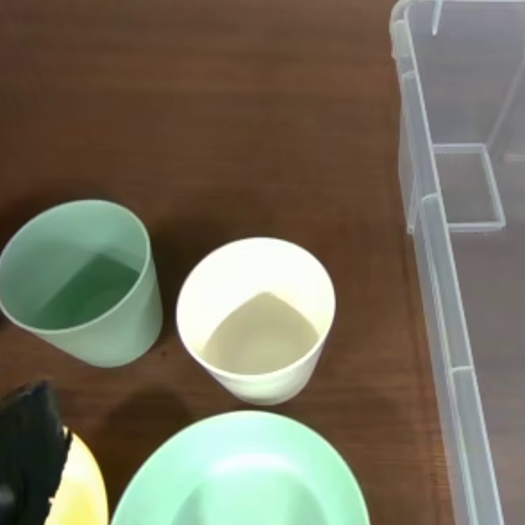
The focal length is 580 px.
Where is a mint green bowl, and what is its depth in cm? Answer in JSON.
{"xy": [241, 474], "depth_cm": 31.6}
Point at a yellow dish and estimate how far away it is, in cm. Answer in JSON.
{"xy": [81, 486], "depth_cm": 29.3}
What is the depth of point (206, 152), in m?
0.453
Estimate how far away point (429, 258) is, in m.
0.263
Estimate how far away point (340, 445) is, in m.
0.333
